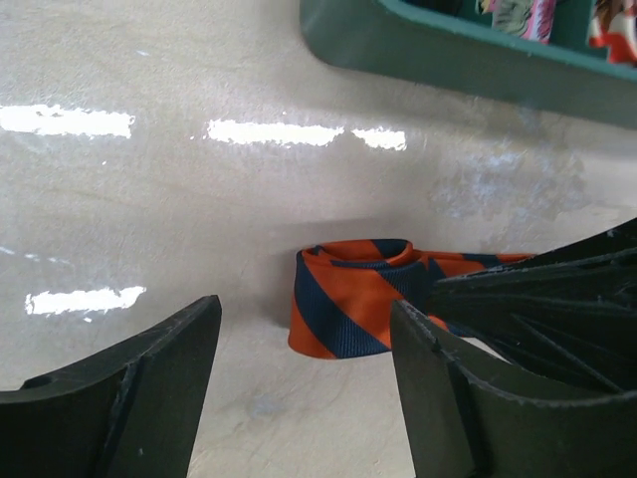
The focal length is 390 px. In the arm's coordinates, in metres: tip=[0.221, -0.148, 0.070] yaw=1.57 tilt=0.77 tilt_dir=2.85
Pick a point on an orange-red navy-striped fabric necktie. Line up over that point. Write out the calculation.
Orange-red navy-striped fabric necktie: pixel (348, 283)
Where the gripper would land: (276, 275)
Error right in the picture ≈ 0.025 m
Error up in the picture ≈ 0.004 m
Picture right, in the arm's axes = (cos(yaw), sin(yaw)) = (cos(1.57), sin(1.57)) = (0.001, 1.000)
Picture up, in the arm's axes = (-sin(yaw), cos(yaw)) = (-1.000, 0.001)
Move = error right · picture right + error up · picture up = 0.025 · (0.001, 1.000) + 0.004 · (-1.000, 0.001) = (-0.004, 0.025) m
New position = tip + move = (0.221, -0.148) + (-0.004, 0.025) = (0.217, -0.123) m
Distance to move = √((-0.004)² + 0.025²) = 0.025 m
Lined up already (within 0.02 m)? 0.025 ≥ 0.02, so no
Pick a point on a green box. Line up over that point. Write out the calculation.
Green box: pixel (396, 39)
Where the gripper would land: (276, 275)
Error right in the picture ≈ 0.036 m
Error up in the picture ≈ 0.101 m
Picture right, in the arm's axes = (cos(yaw), sin(yaw)) = (cos(1.57), sin(1.57)) = (0.001, 1.000)
Picture up, in the arm's axes = (-sin(yaw), cos(yaw)) = (-1.000, 0.001)
Move = error right · picture right + error up · picture up = 0.036 · (0.001, 1.000) + 0.101 · (-1.000, 0.001) = (-0.101, 0.036) m
New position = tip + move = (0.221, -0.148) + (-0.101, 0.036) = (0.120, -0.112) m
Distance to move = √((-0.101)² + 0.036²) = 0.107 m
Lined up already (within 0.02 m)? 0.107 ≥ 0.02, so no
